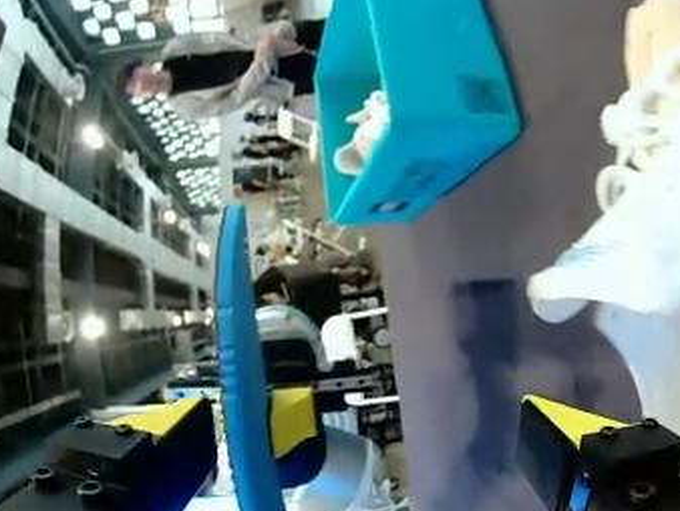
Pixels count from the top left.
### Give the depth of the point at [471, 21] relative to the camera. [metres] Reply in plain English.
It's about 0.39 metres away.

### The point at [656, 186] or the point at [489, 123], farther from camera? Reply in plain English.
The more distant is the point at [489, 123].

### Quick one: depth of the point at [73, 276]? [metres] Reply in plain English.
I'd say 6.23 metres.

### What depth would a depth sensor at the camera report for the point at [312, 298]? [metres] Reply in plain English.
2.74 metres, roughly.

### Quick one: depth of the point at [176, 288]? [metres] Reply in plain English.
I'd estimate 7.69 metres.

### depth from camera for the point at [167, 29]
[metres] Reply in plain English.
Estimated at 6.37 metres.

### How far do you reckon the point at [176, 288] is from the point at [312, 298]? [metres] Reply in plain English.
I'd say 5.78 metres.

